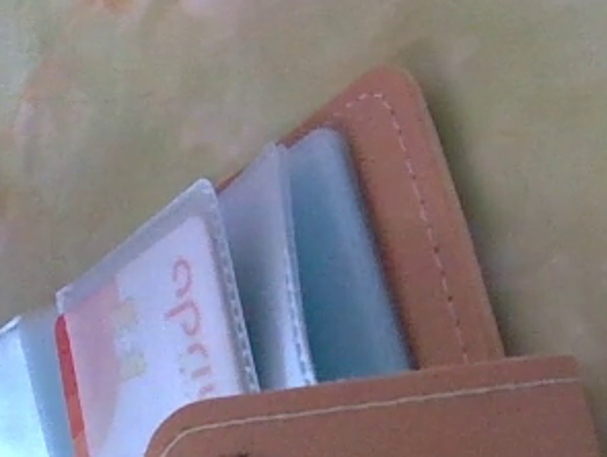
is the surface at (361, 371) more distant from the lens than the surface at (81, 48)
a: Yes b: No
b

What's the distance to the surface at (276, 423) from the camera position?
a: 4.3 inches b: 2.8 inches
b

how far away is the surface at (410, 340) from the camera in this shot
a: 1.7 inches b: 0.8 inches c: 3.5 inches
c

